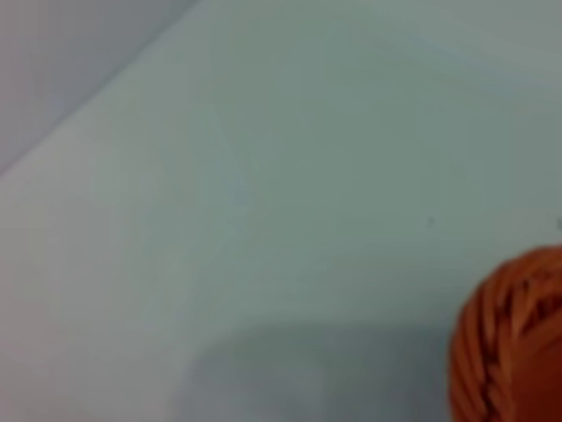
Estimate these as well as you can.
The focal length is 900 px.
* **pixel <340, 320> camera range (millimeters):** 326
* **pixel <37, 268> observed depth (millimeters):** 349
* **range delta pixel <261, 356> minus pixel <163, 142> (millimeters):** -59
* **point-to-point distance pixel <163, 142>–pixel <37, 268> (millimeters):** 73
